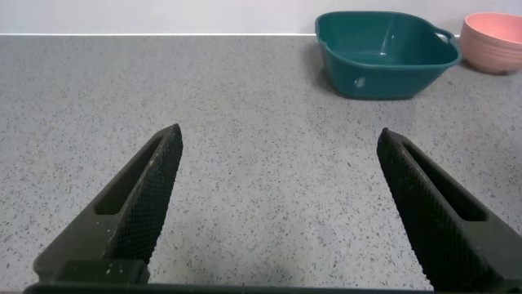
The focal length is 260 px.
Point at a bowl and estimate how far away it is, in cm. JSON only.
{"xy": [387, 52], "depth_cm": 52.8}
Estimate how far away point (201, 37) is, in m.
0.609
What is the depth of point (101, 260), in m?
0.062
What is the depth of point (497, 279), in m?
0.061
